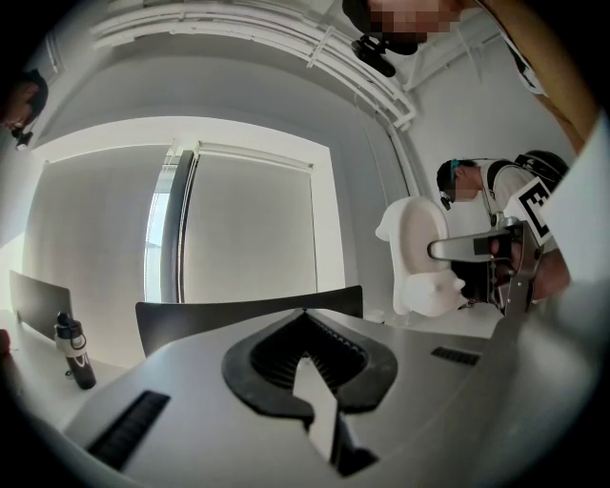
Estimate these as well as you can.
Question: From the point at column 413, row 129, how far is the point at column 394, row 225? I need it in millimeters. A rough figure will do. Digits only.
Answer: 2688

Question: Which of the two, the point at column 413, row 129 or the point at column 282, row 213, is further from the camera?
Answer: point at column 413, row 129

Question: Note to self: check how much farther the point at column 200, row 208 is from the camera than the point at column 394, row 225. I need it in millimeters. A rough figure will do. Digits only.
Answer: 434

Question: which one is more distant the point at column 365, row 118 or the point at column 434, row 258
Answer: point at column 365, row 118

